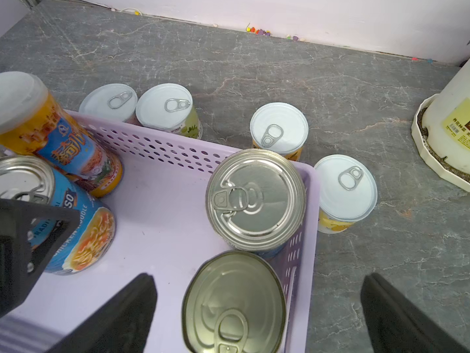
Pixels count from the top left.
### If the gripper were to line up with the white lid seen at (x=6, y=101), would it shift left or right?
left

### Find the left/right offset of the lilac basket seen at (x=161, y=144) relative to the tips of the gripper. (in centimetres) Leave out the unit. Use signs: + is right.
-12

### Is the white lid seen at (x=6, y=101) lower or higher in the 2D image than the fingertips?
higher

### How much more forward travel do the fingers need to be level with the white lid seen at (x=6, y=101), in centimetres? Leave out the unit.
12

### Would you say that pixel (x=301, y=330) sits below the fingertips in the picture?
yes

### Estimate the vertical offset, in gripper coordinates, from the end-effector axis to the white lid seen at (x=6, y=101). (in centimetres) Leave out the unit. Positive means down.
-5

